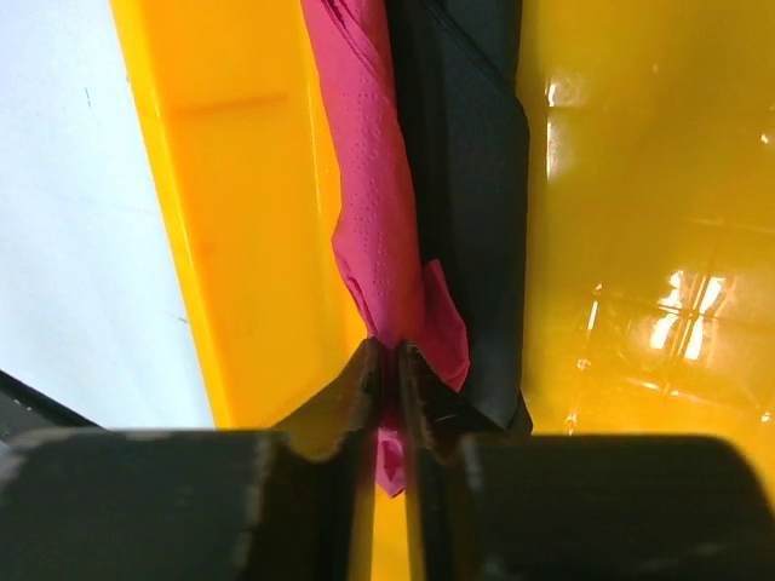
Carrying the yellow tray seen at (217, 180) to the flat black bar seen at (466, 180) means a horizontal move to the right in the frame.
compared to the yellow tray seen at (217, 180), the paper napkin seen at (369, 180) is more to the right in this shot.
